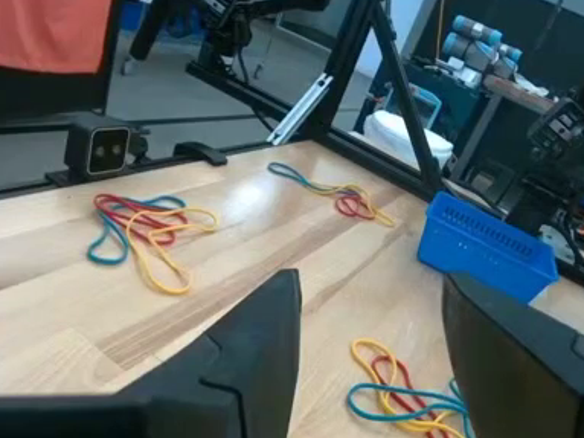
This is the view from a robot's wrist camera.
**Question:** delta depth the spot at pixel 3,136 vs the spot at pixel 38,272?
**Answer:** 1.907 m

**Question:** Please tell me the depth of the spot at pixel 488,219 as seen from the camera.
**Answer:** 0.602 m

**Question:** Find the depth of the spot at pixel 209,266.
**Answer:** 0.405 m

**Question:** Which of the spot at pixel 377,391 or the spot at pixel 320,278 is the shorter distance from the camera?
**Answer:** the spot at pixel 377,391

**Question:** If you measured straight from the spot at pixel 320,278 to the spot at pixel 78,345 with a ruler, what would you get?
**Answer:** 0.216 m

